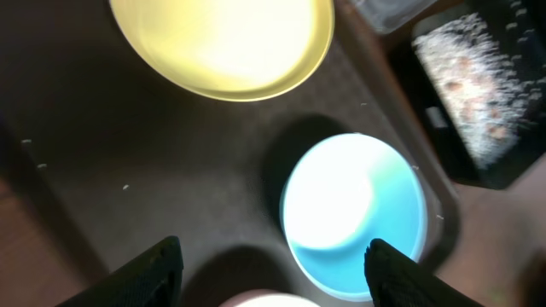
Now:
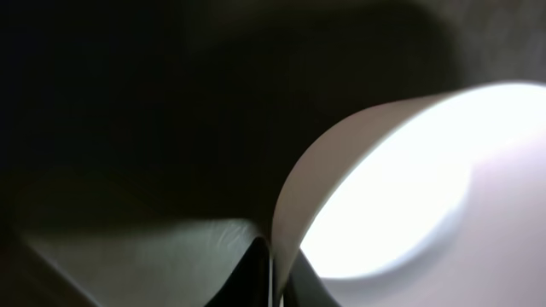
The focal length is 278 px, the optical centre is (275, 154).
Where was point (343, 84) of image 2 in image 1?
[265, 197]
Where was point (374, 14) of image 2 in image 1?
[273, 166]
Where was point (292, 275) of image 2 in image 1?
on the gripper
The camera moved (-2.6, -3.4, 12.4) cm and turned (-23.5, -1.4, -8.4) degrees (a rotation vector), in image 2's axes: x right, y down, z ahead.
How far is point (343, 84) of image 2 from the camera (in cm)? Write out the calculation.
Match in image 1: (265, 197)
Lens distortion: small
Corrected for the turn = (265, 197) rotated by (23.5, 1.4, 8.4) degrees = (274, 80)
Disparity in x = 274 - 343 = -69 px
Pixels from centre = 274 - 275 = -1 px
Depth = (focal length · move right - pixels from centre · move ahead) / disparity = (278 · (-2.6) - (-1) · 12.4) / (-69) = (-722.8 - (-12.4)) / (-69) = -710.4 / (-69) = 10.3 cm
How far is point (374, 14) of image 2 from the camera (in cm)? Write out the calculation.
Match in image 1: (273, 166)
Lens distortion: small
Corrected for the turn = (273, 166) rotated by (23.5, 1.4, 8.4) degrees = (287, 48)
Disparity in x = 287 - 374 = -87 px
Pixels from centre = 287 - 275 = 12 px
Depth = (focal length · move right - pixels from centre · move ahead) / disparity = (278 · (-2.6) - 12 · 12.4) / (-87) = (-722.8 - 148.8) / (-87) = -871.6 / (-87) = 10.0 cm
